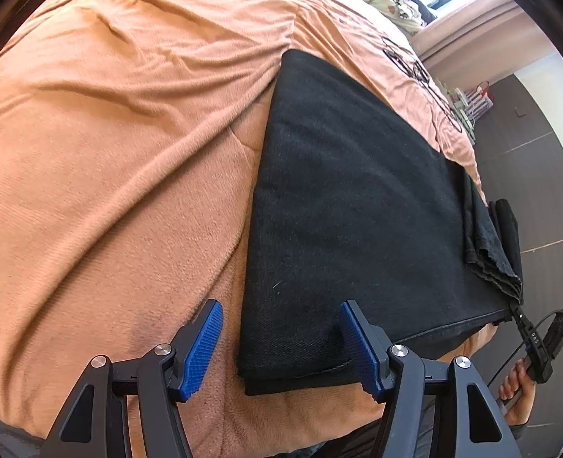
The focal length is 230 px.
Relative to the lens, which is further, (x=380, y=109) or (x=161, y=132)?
(x=380, y=109)

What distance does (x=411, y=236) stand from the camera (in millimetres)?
187

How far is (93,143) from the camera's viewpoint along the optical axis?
0.326 ft

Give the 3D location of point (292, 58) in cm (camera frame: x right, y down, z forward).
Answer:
(1.1, -17.7, 19.4)

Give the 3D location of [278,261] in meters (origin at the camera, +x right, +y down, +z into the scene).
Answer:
(-0.002, 0.018, 0.124)

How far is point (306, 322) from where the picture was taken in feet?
0.386

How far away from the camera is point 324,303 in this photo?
127mm

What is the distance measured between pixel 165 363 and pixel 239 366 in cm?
4.7

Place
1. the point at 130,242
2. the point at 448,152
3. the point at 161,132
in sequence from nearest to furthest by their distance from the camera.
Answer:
the point at 130,242 < the point at 161,132 < the point at 448,152

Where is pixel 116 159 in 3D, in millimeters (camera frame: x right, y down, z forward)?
(-95, -42, 106)

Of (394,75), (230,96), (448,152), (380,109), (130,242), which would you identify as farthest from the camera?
(448,152)

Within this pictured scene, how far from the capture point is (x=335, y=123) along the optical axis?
0.182 m

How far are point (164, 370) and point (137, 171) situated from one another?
103 millimetres

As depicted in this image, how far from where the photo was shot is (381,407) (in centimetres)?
14.5

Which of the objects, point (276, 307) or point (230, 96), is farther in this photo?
point (230, 96)

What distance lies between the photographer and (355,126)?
0.643 feet

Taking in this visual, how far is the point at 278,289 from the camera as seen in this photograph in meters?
0.119

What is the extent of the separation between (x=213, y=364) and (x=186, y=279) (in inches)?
1.83

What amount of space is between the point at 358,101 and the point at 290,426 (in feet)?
0.956

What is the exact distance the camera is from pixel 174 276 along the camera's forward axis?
108 mm

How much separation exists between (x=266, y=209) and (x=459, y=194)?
31.6 cm

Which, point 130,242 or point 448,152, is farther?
point 448,152

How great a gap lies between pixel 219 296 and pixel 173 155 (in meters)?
0.085
